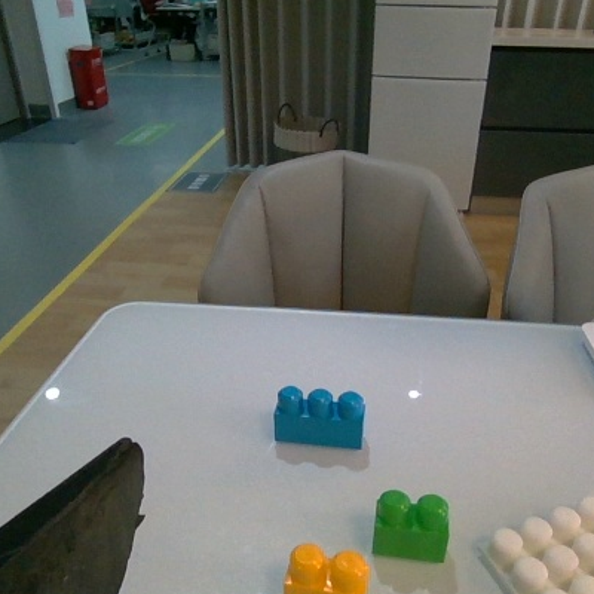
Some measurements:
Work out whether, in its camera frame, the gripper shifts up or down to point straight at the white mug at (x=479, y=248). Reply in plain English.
The camera can't see the white mug from here.
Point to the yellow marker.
The camera can't see the yellow marker from here.
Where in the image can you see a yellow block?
(x=328, y=584)
